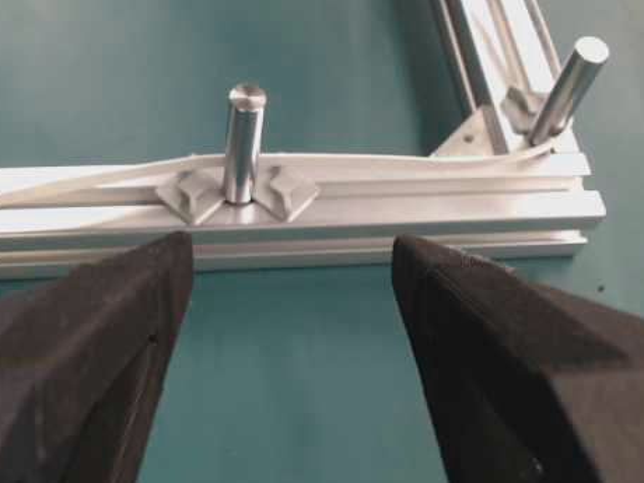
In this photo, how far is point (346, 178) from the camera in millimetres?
337

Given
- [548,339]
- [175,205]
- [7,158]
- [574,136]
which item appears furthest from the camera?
[574,136]

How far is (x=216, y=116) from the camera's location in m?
0.379

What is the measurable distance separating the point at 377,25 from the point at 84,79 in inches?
5.52

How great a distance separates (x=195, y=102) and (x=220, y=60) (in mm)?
28

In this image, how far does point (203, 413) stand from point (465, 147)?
0.151 metres

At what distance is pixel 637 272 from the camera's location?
0.366 m

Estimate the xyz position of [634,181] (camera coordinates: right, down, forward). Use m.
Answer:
(0.135, -0.026, 0.393)

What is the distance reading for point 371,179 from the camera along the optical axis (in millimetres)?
338

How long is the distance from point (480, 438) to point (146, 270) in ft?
0.166

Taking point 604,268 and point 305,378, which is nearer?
point 305,378

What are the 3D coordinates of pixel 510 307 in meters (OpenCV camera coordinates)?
(0.022, 0.008, 0.105)

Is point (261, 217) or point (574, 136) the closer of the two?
point (261, 217)

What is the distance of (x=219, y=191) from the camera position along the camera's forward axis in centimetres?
32.2

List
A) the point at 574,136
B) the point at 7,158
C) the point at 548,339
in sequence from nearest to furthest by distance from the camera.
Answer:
the point at 548,339
the point at 7,158
the point at 574,136

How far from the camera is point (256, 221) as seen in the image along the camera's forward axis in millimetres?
320

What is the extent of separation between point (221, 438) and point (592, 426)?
239mm

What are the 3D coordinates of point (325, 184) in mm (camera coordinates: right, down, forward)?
(1, -22, 334)

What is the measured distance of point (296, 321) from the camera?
33.1 centimetres

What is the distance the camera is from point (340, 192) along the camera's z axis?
33.7 cm

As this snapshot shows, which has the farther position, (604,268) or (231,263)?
(604,268)

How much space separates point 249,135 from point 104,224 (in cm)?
6.5

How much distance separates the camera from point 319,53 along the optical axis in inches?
16.07
